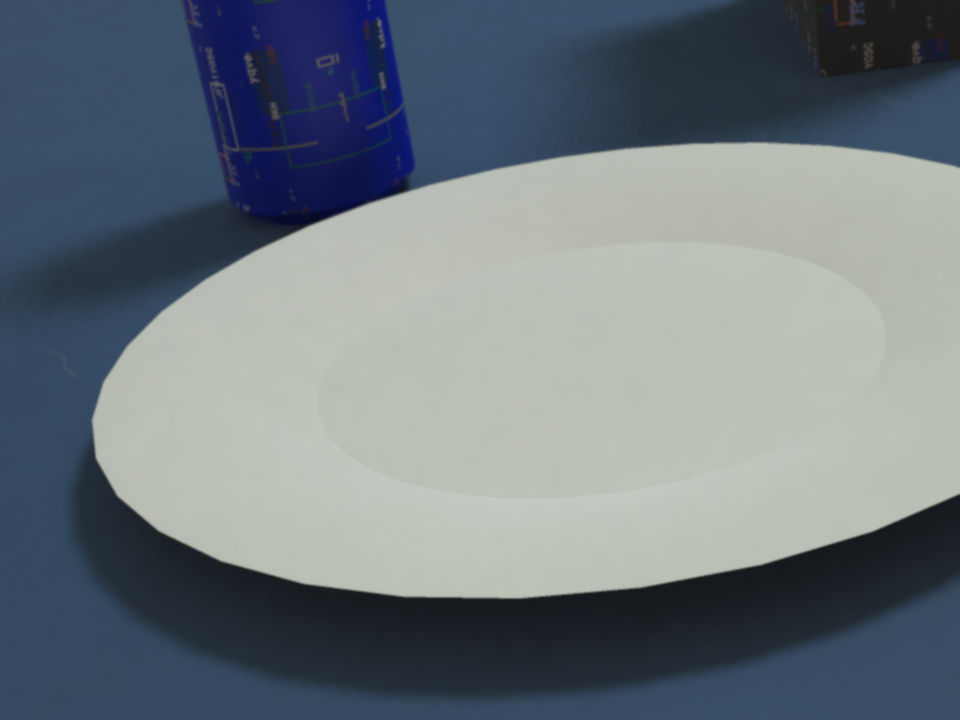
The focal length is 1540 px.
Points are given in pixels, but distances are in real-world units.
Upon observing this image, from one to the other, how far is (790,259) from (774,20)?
25.8cm

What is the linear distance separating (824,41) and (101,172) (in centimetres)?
26.5

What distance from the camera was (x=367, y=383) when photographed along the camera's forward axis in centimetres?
35.9

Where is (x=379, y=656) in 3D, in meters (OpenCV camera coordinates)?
(-0.017, 0.051, 0.267)

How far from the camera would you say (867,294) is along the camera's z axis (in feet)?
1.178

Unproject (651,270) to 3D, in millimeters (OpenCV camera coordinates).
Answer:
(44, -23, 393)

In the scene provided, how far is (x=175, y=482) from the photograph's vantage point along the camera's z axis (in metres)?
0.309

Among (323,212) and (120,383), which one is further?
(323,212)

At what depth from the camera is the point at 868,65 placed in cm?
53.1

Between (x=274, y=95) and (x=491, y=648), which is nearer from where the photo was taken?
(x=491, y=648)

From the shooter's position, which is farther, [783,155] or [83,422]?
[783,155]

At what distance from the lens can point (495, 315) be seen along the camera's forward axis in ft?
1.256

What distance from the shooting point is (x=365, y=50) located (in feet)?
1.518

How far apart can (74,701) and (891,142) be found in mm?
302

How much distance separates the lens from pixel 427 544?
0.902ft

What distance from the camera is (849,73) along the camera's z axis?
53.3 cm

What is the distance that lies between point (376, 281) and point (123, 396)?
0.272 ft
